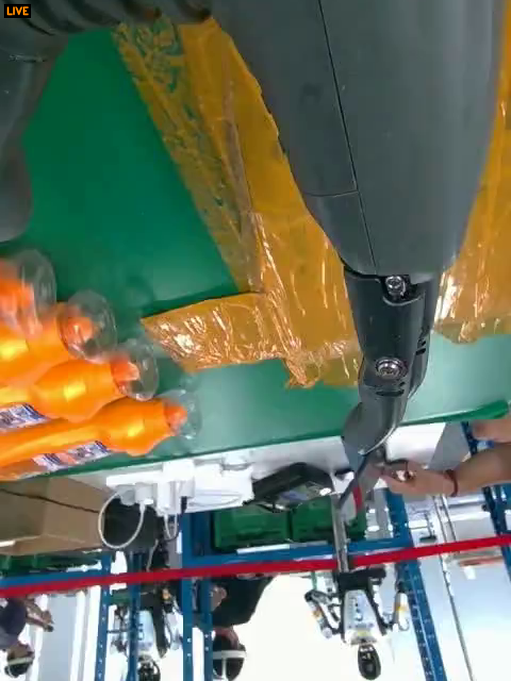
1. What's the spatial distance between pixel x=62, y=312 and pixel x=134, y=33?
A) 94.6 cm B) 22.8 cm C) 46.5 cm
B
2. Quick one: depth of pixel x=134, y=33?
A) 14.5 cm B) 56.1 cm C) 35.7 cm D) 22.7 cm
D
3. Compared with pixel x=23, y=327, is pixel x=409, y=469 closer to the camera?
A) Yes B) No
B
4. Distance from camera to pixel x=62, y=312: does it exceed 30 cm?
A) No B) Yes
B
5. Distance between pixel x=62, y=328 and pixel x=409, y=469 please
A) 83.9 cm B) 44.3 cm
A
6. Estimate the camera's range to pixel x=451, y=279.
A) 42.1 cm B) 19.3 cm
A
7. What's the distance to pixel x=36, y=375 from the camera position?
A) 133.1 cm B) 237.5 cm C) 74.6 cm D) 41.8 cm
D
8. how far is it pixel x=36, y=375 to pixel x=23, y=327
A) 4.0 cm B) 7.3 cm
B
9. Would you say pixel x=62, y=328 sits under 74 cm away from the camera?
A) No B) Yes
B
